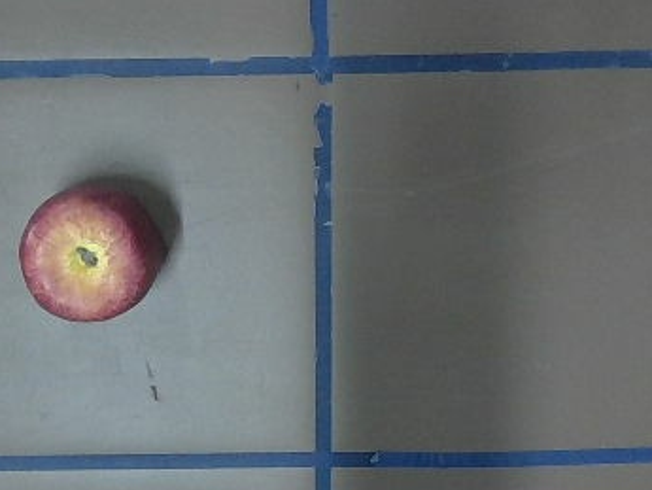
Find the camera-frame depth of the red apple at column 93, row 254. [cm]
44.2 centimeters
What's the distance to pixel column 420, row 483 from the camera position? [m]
0.532 meters
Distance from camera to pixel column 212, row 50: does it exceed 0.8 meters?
no
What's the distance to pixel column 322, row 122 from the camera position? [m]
0.481 meters
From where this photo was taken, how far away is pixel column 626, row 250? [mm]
513 millimeters
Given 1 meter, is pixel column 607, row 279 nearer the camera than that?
yes
